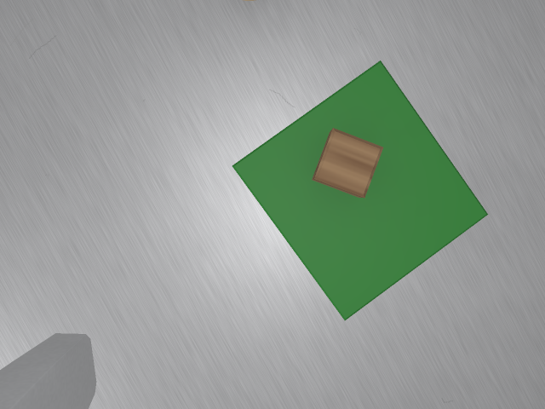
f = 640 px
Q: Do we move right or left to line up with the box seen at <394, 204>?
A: right
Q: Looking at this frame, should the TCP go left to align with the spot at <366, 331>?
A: nope
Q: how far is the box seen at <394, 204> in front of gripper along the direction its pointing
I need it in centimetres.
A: about 15.1 centimetres
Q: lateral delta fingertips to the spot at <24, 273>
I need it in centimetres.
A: 14.4 centimetres to the left
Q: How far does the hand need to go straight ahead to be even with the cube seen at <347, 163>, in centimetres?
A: about 13.4 centimetres
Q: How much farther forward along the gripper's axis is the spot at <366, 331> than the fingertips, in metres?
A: about 0.152 metres
